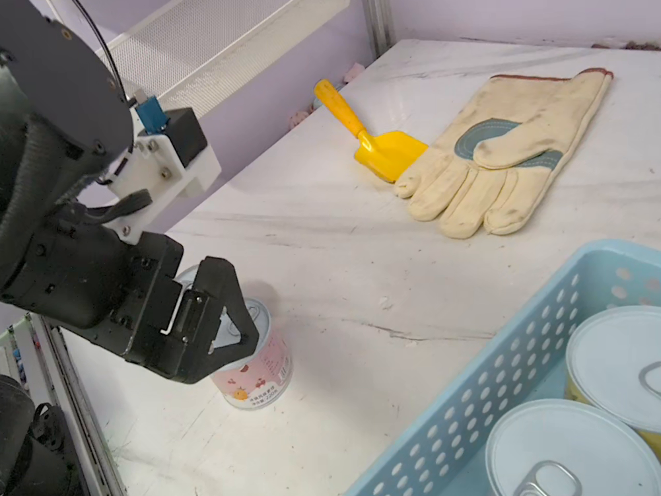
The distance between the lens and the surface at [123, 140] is 16.2 cm.
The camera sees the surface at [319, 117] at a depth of 72.6 cm.
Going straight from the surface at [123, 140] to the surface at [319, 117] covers 58.6 cm.
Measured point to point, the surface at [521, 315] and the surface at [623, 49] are 45.1 cm apart.
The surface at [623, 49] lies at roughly 61.0 cm from the camera.
